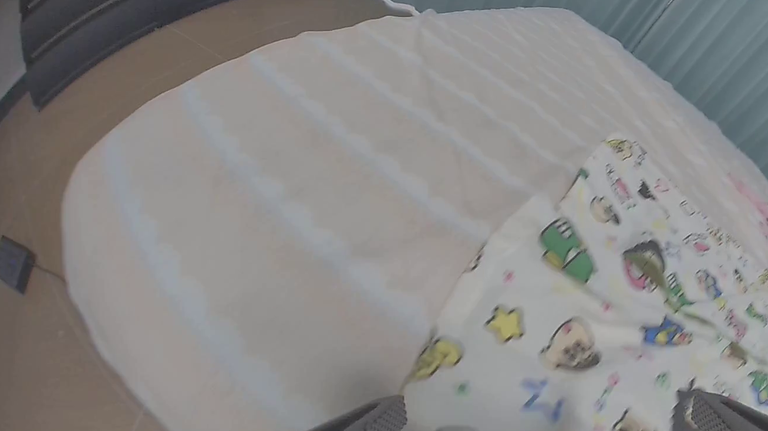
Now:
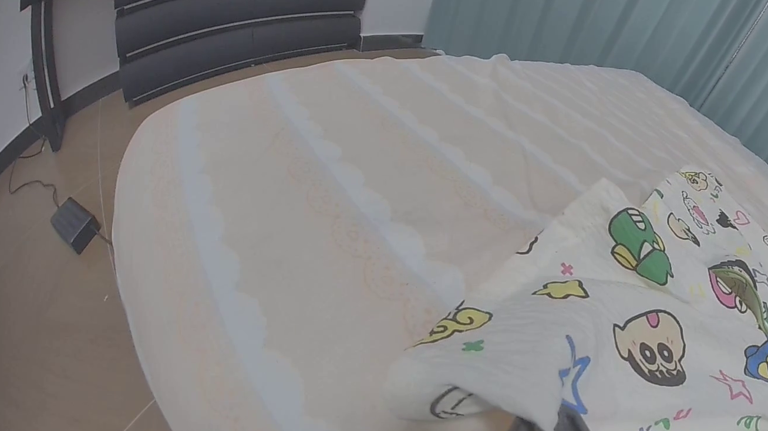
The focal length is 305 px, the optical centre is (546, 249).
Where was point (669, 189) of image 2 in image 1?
[594, 166]
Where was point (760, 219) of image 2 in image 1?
[680, 180]
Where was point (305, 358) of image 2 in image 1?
[321, 399]
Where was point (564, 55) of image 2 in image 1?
out of view
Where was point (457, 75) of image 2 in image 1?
[381, 51]
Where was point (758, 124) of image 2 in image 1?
[691, 67]
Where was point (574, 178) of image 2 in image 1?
[505, 170]
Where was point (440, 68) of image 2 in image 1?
[361, 45]
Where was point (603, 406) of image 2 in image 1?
[538, 388]
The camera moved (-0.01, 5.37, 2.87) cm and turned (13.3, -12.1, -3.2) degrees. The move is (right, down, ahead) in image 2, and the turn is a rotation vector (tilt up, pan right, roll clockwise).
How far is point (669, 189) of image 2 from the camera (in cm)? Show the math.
Same point in image 1: (594, 166)
Lens distortion: small
With the camera's turn undone = (594, 166) rotated by (-13.3, 12.1, 3.2) degrees = (663, 241)
Disparity in y = 241 − 189 = 52 px
Pixels from centre = 241 − 249 = -8 px
Depth = (focal length × move down − pixels from centre × move ahead) ÷ disparity = (305 × 5.37 − (-8) × 2.87) ÷ 52 = (1637.85 − (-22.96)) ÷ 52 = 1660.81 ÷ 52 = 31.9 cm
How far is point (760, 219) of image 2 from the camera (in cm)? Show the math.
Same point in image 1: (680, 180)
Lens distortion: too large to triangulate
Depth ≈ 43.4 cm
